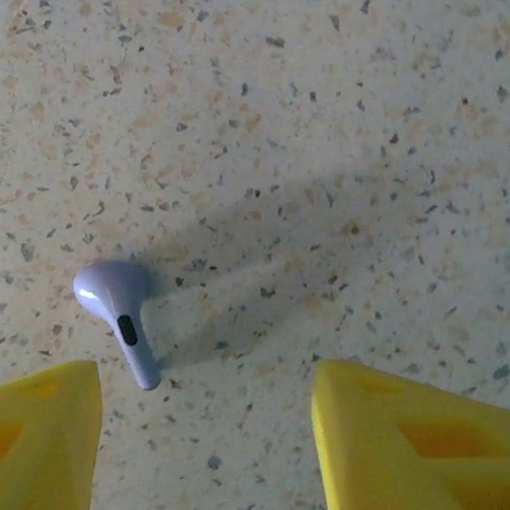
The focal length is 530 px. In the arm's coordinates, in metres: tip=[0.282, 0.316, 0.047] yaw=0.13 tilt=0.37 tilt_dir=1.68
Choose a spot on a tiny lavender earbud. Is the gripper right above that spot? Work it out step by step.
Tiny lavender earbud: at (109, 286)
Where the gripper would land: (203, 317)
Error right in the image ≈ -0.021 m
Error up in the image ≈ 0.012 m
Image right, in the arm's axes = (cos(yaw), sin(yaw)) = (cos(0.13), sin(0.13)) = (0.992, 0.130)
Image up, in the arm's axes = (-sin(yaw), cos(yaw)) = (-0.130, 0.992)
Move = error right · image right + error up · image up = -0.021 · (0.992, 0.130) + 0.012 · (-0.130, 0.992) = (-0.022, 0.009) m
New position = tip + move = (0.282, 0.316) + (-0.022, 0.009) = (0.260, 0.325) m
Length of the move = √((-0.022)² + 0.009²) = 0.024 m
Lined up (within 0.02 m)? 0.024 ≥ 0.02, so no
